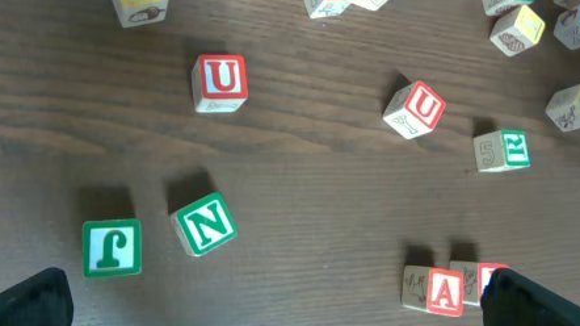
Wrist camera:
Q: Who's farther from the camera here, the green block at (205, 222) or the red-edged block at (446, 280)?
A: I think the red-edged block.
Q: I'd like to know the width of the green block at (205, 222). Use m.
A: About 0.033 m across.
